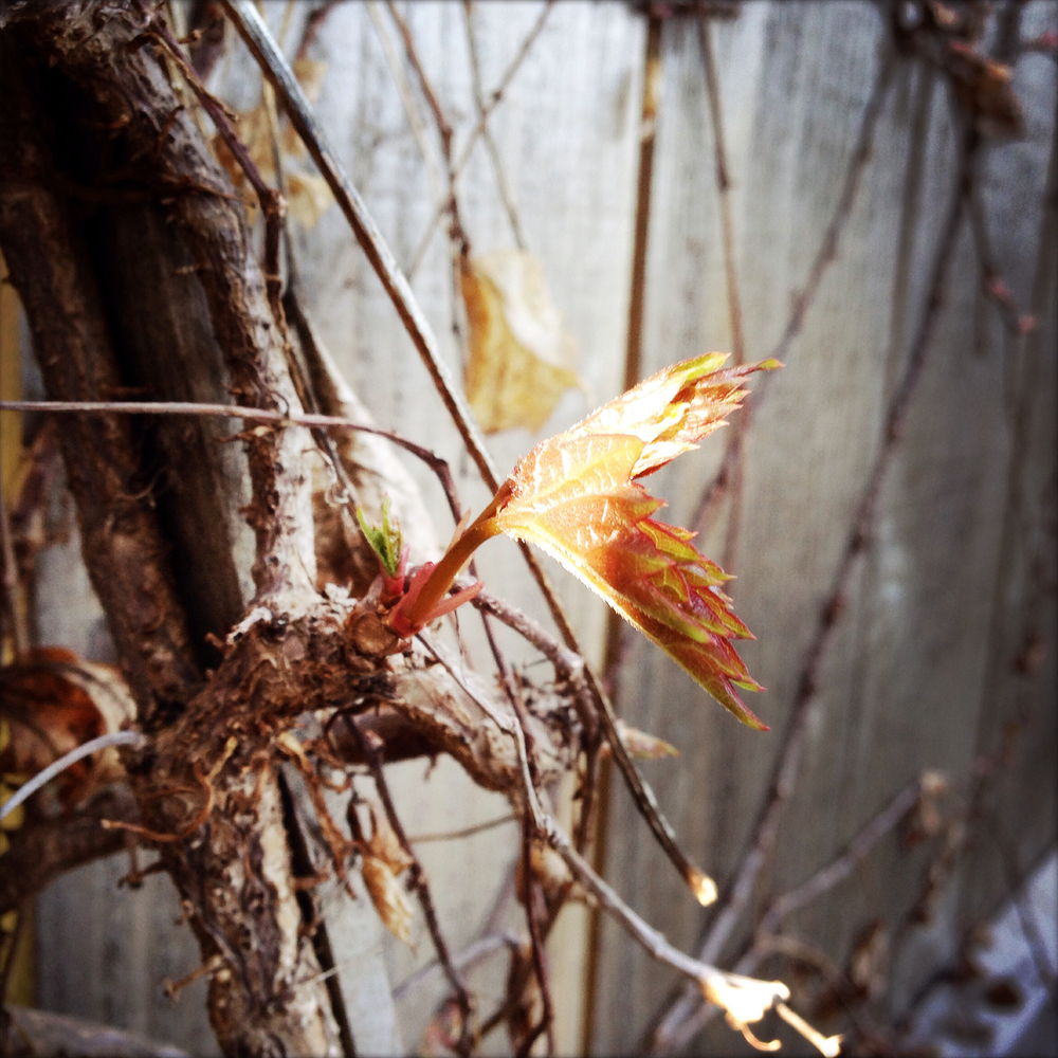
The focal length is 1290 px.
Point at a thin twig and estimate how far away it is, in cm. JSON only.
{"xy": [732, 283], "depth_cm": 33.1}
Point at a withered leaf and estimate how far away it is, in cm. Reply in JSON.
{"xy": [514, 343], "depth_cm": 25.1}
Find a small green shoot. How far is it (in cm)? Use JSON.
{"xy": [384, 539], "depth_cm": 16.8}
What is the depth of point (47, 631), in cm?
26.5
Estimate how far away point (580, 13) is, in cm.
29.1
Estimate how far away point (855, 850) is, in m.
0.46
